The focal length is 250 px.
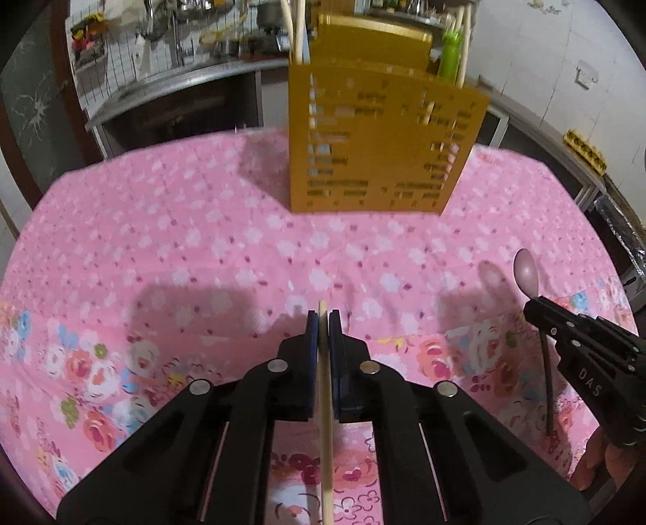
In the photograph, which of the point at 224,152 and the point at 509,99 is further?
the point at 509,99

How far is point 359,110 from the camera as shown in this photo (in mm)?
143

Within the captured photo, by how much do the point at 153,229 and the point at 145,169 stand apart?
128 millimetres

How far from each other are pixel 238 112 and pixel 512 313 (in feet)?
3.461

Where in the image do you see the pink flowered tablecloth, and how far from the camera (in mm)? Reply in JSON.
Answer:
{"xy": [182, 242], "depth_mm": 185}

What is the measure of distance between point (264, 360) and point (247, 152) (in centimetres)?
23.2

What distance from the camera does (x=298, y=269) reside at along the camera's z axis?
0.179 meters

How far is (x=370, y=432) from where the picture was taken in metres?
0.116

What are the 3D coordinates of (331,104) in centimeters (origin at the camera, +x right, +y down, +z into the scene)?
(0.5, -9.7, 13.8)

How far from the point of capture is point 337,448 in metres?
0.110

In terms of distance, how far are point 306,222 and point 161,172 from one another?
0.201 metres

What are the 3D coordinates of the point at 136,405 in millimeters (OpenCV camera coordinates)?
(-121, 97, 106)

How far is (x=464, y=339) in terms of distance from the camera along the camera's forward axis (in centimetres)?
15.2

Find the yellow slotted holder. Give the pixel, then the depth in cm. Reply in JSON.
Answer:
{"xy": [380, 141], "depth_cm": 16.4}

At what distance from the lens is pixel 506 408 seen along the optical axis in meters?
0.118

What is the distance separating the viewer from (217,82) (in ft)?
2.230

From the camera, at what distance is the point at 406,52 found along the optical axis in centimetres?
15.8

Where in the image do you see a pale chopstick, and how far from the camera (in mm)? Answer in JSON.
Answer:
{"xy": [325, 404], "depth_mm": 102}

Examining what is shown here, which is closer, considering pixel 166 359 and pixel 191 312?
pixel 166 359
